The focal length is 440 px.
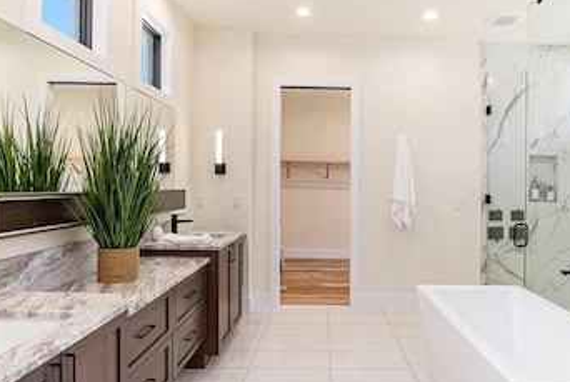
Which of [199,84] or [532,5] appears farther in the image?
[199,84]

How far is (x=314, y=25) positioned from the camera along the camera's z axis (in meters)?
4.25

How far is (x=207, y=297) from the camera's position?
3.00m

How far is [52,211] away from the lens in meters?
2.19

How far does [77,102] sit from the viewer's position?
2.35m

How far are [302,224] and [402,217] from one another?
10.0ft

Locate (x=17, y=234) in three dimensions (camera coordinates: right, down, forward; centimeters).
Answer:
(-111, 18, 197)

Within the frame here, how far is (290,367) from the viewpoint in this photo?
304 cm

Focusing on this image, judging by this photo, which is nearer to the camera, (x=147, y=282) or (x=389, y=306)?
(x=147, y=282)

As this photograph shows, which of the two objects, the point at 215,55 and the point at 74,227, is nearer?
the point at 74,227

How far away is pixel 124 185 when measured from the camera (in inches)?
88.5

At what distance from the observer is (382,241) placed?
14.7 ft

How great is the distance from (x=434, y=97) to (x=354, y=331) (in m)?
2.49

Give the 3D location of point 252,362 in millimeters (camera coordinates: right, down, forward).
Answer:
(-211, 1219, 3152)

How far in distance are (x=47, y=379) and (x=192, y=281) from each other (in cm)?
154

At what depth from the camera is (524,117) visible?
4.09 metres

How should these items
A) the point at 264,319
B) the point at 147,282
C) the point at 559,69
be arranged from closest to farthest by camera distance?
1. the point at 147,282
2. the point at 559,69
3. the point at 264,319

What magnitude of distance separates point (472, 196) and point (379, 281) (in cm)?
132

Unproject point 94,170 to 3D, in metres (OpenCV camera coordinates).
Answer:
(-0.90, -0.10, 2.21)

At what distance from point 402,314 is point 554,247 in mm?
1576

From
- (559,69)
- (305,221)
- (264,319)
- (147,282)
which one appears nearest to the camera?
(147,282)

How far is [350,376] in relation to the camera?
2.88 m

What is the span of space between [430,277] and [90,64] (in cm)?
361
